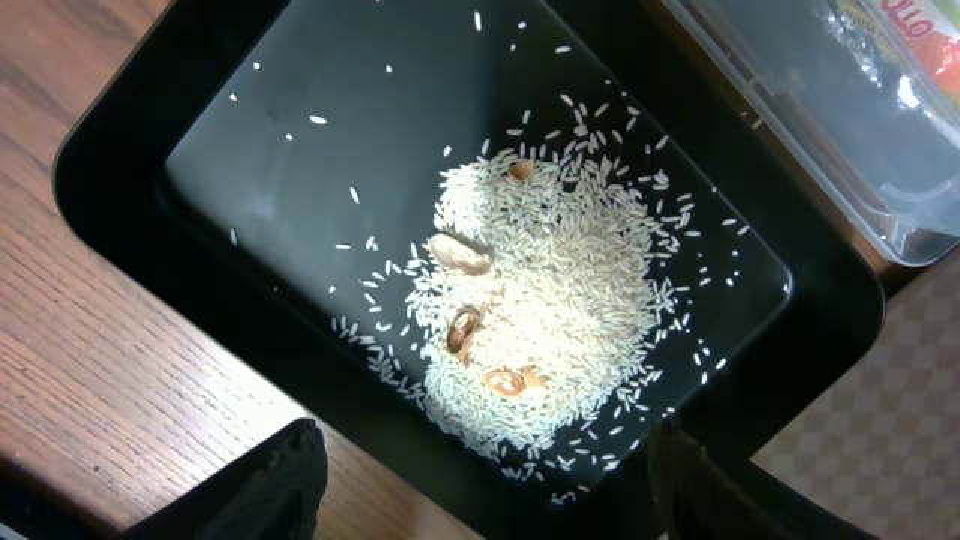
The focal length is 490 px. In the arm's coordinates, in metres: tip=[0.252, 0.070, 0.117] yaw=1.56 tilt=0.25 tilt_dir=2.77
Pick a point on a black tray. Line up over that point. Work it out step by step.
Black tray: at (155, 200)
Where the gripper would land: (457, 286)
Offset right in the picture ≈ -0.124 m
Offset up in the picture ≈ 0.038 m
Picture right, in the arm's axes = (cos(yaw), sin(yaw)) = (cos(1.56), sin(1.56)) = (0.011, 1.000)
Picture up, in the arm's axes = (-sin(yaw), cos(yaw)) = (-1.000, 0.011)
Move = offset right * picture right + offset up * picture up = -0.124 * (0.011, 1.000) + 0.038 * (-1.000, 0.011) = (-0.039, -0.124) m
Goal = tip + move = (0.252, 0.070) + (-0.039, -0.124) = (0.213, -0.054) m
Distance to move = sqrt((-0.039)^2 + (-0.124)^2) = 0.130 m
Lined up before moving (within 0.02 m)? 0.130 >= 0.02, so no
